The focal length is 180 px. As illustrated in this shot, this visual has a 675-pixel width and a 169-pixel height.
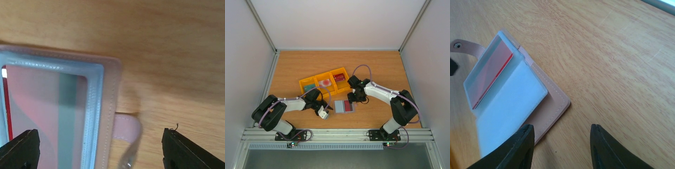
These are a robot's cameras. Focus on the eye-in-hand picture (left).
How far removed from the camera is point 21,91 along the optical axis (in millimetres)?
115

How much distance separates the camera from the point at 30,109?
0.119m

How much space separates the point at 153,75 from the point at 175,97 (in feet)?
0.070

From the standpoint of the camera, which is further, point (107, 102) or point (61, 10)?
point (107, 102)

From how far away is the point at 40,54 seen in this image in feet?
0.369

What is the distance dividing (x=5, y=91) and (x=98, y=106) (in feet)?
0.205

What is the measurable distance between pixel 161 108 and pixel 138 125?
0.068 ft

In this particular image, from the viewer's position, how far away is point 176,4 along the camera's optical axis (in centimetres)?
9.9

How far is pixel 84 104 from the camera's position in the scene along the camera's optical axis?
0.118m

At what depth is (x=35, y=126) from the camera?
12.4 cm

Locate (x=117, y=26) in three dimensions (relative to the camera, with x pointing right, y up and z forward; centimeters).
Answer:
(0.3, 3.4, 10.6)

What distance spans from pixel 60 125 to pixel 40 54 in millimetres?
49

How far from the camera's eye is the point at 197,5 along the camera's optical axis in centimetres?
9.9

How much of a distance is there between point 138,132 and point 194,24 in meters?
0.080

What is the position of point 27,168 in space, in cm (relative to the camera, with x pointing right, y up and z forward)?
(-3.9, -3.9, 8.3)

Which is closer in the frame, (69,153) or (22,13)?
(22,13)

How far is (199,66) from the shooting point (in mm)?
113

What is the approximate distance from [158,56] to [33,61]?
77mm

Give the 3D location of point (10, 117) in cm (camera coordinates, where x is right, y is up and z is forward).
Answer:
(-7.1, -2.3, 12.3)

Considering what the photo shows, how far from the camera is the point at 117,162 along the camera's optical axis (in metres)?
0.149
